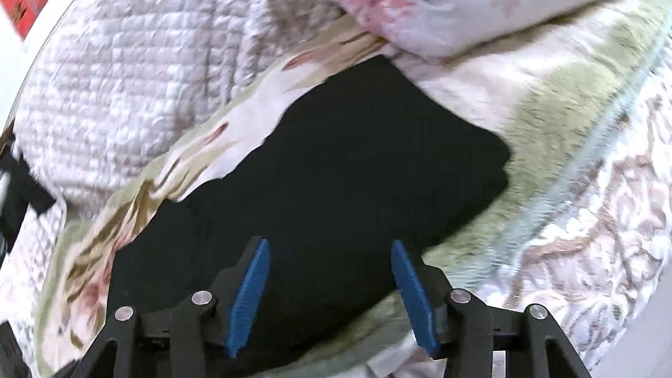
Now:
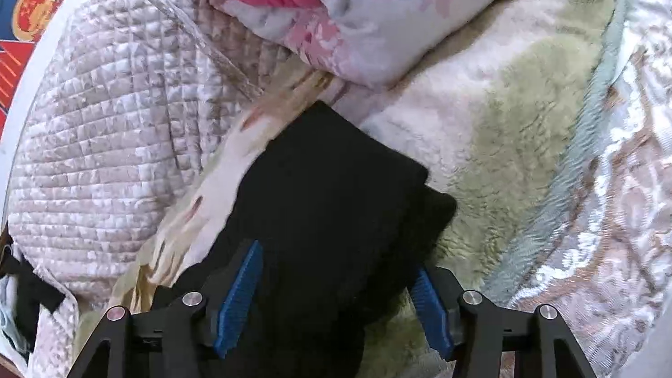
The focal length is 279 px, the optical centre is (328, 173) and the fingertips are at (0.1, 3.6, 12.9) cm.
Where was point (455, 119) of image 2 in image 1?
[500, 98]
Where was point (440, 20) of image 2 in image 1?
[503, 19]
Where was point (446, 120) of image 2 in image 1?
[492, 97]
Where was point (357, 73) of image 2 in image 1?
[416, 43]
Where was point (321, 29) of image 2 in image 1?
out of view
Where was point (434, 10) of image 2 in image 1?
[502, 10]
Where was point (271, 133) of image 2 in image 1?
[317, 77]
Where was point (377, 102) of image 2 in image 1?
[427, 72]
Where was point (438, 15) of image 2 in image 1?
[503, 15]
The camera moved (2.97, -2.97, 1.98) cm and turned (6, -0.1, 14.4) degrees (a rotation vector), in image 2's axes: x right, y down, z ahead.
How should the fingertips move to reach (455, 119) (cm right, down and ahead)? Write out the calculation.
Match in image 1: (500, 98)
Lens distortion: too large to triangulate
Depth ≈ 13.7 cm
Right of the camera ≈ 6.8 cm
Down from the camera ≈ -2.9 cm
Offset = (right, down, depth) - fingertips = (6.8, -2.9, 13.7) - (0.1, 3.6, 12.9) = (6.7, -6.5, 0.8) cm
Between the fingers? no
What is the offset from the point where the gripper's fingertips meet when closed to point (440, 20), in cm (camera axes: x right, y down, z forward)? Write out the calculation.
Match in image 1: (503, 19)
Lens distortion: too large to triangulate
Depth ≈ 15.6 cm
Right of the camera ≈ 7.5 cm
Down from the camera ≈ -10.3 cm
Offset = (right, down, depth) - fingertips = (7.5, -10.3, 15.6) - (0.1, 3.6, 12.9) = (7.4, -13.9, 2.7) cm
Between the fingers? no
